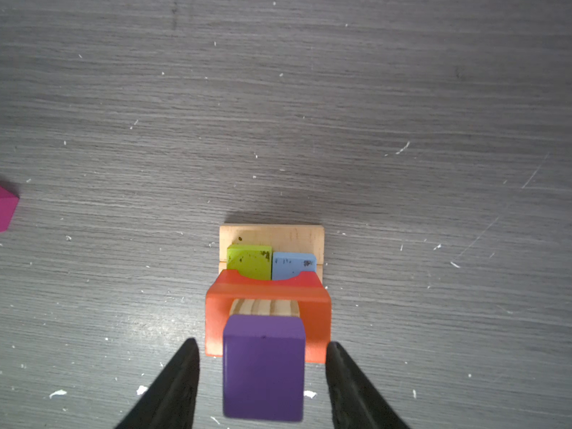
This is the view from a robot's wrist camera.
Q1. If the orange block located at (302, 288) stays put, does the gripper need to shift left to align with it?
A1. no

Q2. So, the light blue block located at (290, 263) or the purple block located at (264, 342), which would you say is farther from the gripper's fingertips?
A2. the light blue block

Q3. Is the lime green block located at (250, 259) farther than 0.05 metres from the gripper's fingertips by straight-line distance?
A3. yes

